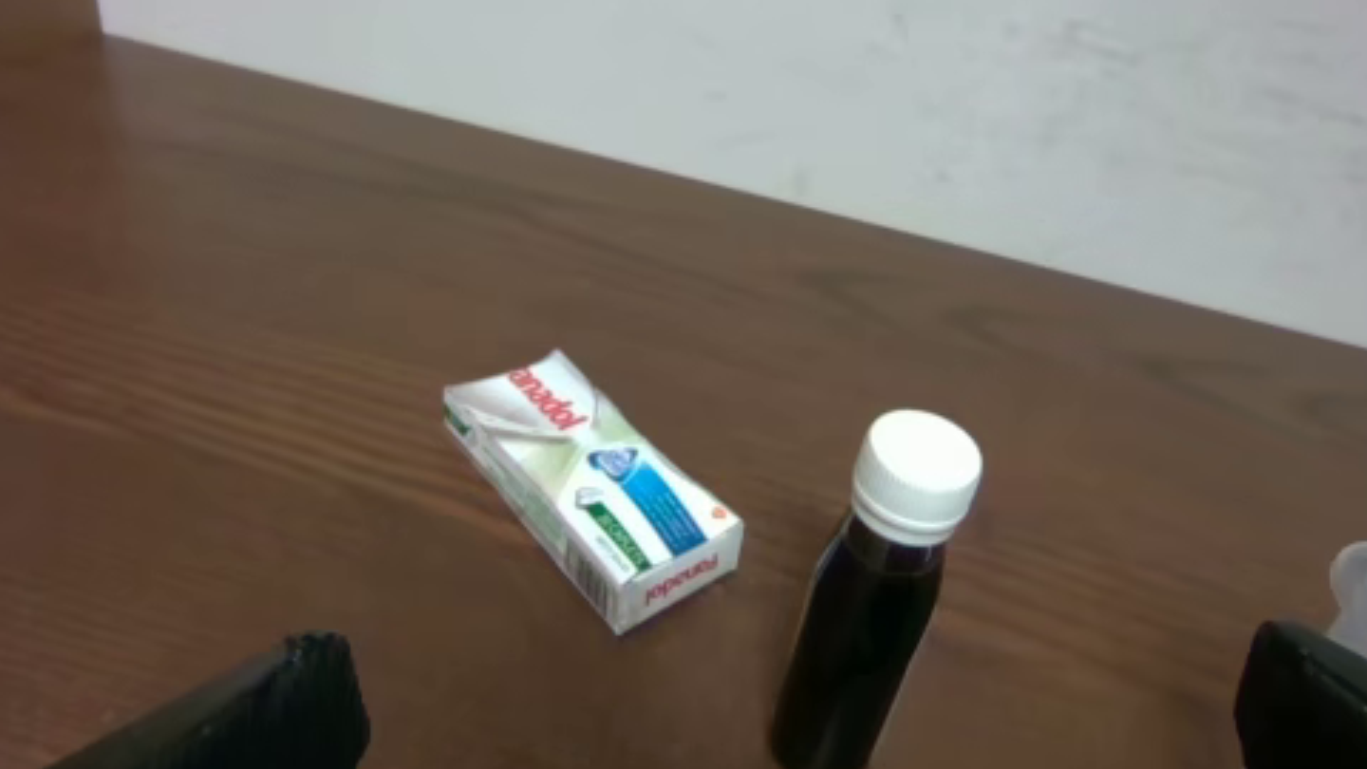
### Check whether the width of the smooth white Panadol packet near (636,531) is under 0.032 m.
no

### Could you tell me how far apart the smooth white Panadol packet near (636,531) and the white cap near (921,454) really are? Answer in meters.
0.112 m

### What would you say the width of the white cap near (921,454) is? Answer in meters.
0.028 m

